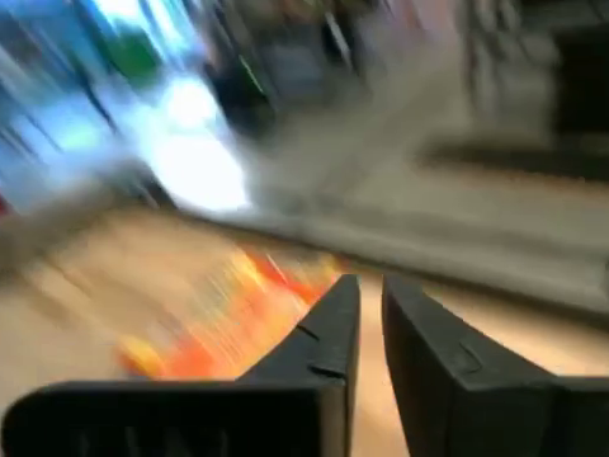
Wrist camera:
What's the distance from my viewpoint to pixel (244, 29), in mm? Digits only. 3301
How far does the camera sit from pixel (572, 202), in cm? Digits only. 170.1
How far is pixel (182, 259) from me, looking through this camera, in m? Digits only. 0.526
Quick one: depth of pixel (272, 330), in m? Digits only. 0.316
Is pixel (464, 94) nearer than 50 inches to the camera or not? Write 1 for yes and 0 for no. 0
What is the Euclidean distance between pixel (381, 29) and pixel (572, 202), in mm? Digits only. 2648
